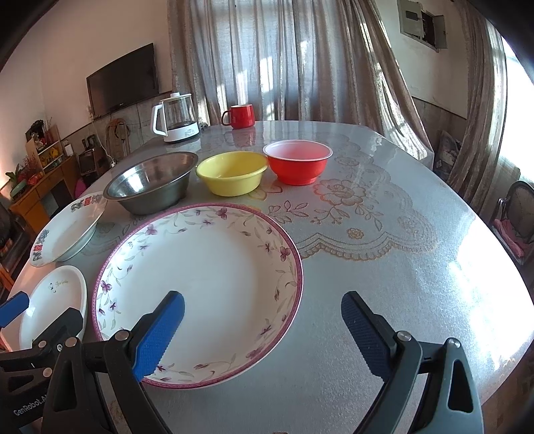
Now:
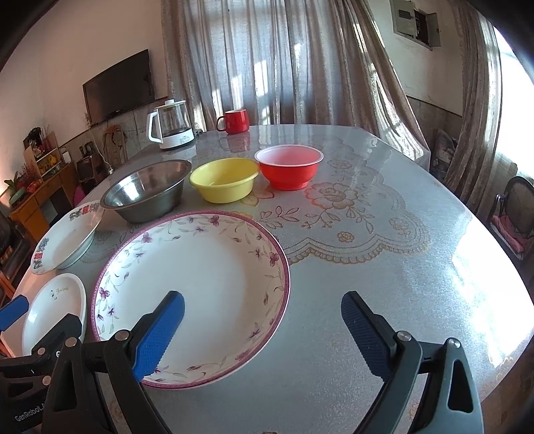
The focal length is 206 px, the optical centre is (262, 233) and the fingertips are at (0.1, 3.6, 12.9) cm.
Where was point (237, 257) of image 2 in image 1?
[246, 251]
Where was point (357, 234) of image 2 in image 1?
[366, 231]
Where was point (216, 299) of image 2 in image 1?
[224, 294]
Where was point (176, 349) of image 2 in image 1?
[177, 349]
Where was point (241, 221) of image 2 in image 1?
[250, 214]
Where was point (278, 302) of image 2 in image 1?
[290, 298]
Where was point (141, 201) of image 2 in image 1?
[146, 193]
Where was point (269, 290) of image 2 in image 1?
[280, 286]
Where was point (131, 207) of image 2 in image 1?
[135, 198]
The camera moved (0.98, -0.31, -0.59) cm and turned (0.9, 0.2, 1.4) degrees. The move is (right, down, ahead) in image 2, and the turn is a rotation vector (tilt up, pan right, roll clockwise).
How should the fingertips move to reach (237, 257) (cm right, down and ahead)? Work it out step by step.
Match in image 1: (246, 251)
Lens distortion: small
With the camera's turn undone = (246, 251) rotated by (-0.9, -0.2, -1.4) degrees = (246, 255)
Parallax in x = 246 - 237 = 9 px, too small to triangulate
Estimated depth: about 21.8 cm
Right of the camera = (x - centre x) * depth / focal length = (237 - 262) * 21.8 / 206 = -2.6 cm
Down from the camera = (y - centre y) * depth / focal length = (257 - 233) * 21.8 / 206 = 2.5 cm
Offset = (right, down, depth) - fingertips = (-2.6, 2.5, 21.8) - (0.1, 3.6, 12.9) = (-2.7, -1.1, 8.9) cm
Between the fingers? no
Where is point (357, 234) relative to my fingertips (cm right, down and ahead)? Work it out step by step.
Match in image 1: (366, 231)
Lens distortion: small
With the camera's turn undone = (366, 231) rotated by (-0.9, -0.2, -1.4) degrees = (365, 232)
Parallax in x = 365 - 357 = 8 px, too small to triangulate
Estimated depth: about 24.2 cm
Right of the camera: about 12.0 cm
Down from the camera: about 0.1 cm
Offset = (right, down, depth) - fingertips = (12.0, 0.1, 24.2) - (0.1, 3.6, 12.9) = (11.9, -3.5, 11.3) cm
Between the fingers? no
